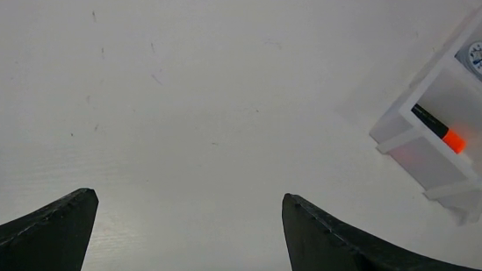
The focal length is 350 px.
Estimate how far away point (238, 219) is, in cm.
40.5
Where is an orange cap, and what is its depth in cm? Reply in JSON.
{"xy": [459, 146], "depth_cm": 48.7}
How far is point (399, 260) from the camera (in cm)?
7.5
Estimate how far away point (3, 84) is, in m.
0.393
